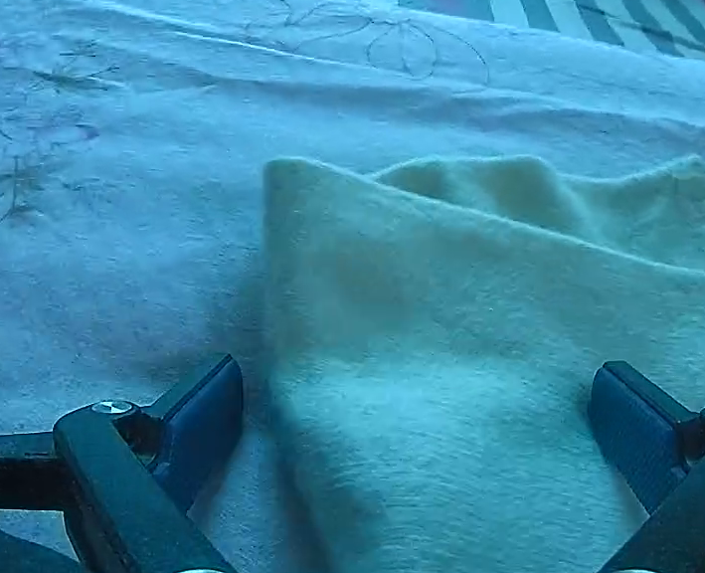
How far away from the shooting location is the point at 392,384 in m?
0.149

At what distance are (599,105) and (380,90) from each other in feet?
0.279

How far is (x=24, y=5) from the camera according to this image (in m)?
0.281

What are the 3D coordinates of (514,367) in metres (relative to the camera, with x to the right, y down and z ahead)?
(0.034, 0.018, 0.157)

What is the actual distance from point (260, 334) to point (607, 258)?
90 mm

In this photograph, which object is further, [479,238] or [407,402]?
[479,238]

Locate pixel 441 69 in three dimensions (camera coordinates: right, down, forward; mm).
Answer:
(34, -83, 278)

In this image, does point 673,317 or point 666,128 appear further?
point 666,128

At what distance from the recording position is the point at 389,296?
0.166m

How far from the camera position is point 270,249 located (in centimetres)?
17.3

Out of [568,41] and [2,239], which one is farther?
[568,41]

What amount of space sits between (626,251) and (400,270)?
0.244ft

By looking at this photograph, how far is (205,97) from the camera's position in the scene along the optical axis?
24.3 centimetres

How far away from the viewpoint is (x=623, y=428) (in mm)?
131

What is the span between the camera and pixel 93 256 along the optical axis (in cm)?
18.1

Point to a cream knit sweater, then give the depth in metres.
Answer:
(517, 303), 0.170 metres

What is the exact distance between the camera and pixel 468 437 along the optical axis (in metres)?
0.139

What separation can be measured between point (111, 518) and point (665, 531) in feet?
0.199
